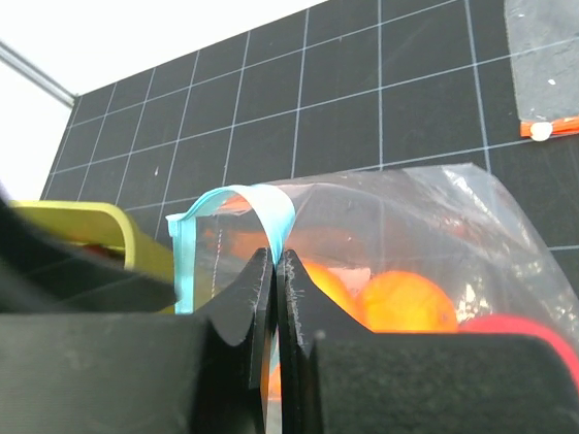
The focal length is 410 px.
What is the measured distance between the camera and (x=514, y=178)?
37.3 centimetres

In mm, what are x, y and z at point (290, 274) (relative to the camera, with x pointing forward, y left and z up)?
(115, 0, -16)

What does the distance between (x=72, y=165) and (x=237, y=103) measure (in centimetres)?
36.4

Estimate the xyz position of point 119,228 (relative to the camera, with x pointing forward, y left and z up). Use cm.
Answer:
(40.1, 17.1, -1.1)

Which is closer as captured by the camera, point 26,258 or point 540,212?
point 26,258

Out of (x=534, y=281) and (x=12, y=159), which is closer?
(x=534, y=281)

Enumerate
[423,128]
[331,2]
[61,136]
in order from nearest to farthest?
1. [423,128]
2. [331,2]
3. [61,136]

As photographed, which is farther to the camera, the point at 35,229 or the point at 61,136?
the point at 61,136

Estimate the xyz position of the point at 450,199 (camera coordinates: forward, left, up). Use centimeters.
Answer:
(38.8, -15.4, 1.7)

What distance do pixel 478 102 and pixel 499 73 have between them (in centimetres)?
3.9

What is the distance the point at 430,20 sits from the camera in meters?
0.49

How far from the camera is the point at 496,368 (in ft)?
0.11

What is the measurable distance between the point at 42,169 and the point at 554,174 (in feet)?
2.73

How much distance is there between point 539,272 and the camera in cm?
33.5

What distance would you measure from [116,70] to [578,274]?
0.80 meters

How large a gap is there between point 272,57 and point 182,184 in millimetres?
231

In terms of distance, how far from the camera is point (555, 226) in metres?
0.34

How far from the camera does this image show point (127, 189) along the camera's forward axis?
0.63 m

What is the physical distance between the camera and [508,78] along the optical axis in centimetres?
41.5

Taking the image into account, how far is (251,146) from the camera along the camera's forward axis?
543mm

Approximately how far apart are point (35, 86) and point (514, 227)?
89.0cm

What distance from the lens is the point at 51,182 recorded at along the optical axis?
0.75 meters

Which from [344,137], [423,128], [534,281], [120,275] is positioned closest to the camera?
[120,275]
